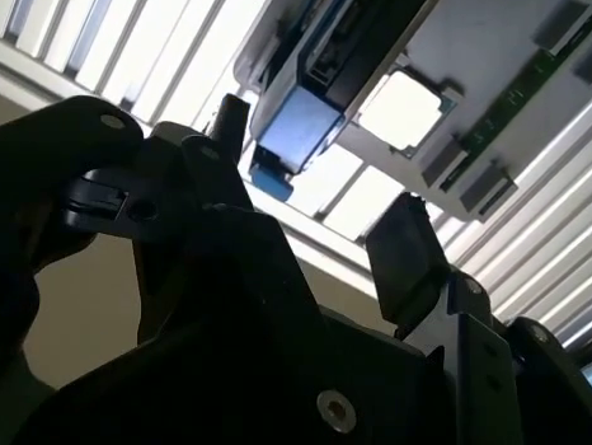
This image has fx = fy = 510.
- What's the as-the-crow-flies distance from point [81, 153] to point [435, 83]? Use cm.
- 26.5 cm
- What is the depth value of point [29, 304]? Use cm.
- 6.7 cm
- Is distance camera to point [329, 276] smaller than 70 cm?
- yes
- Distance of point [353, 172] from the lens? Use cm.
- 35.7 cm
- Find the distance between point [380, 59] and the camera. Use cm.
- 16.2 cm
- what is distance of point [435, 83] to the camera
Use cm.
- 31.1 cm
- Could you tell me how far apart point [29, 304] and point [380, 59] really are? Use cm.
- 13.1 cm
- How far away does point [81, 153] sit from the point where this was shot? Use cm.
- 8.9 cm
